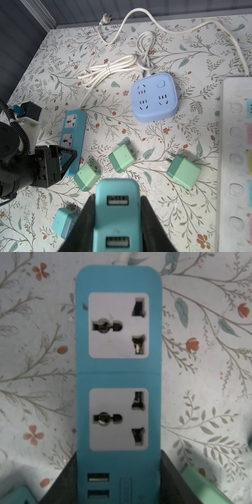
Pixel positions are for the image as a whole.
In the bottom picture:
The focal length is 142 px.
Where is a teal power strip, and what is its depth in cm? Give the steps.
Pixel: (118, 370)
Endpoints: (76, 384), (161, 384)
Span in the image = 161 - 76 = 85 px
True span ≈ 4.8 cm
Distance = focal length · true span / span in the image = 142 · 4.8 / 85 = 8.0 cm
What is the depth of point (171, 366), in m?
0.116
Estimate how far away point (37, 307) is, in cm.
10.6
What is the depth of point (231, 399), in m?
0.122
